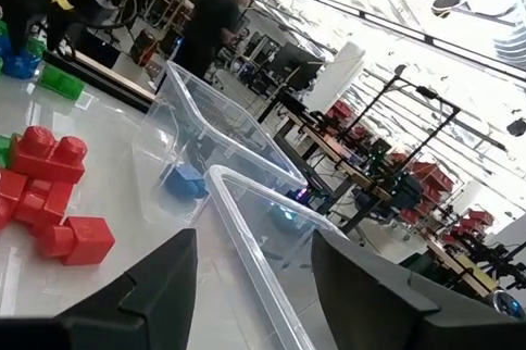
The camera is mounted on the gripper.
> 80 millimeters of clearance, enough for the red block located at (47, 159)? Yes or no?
yes
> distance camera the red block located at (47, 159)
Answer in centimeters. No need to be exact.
33 centimeters
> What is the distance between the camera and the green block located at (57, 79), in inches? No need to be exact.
22 inches
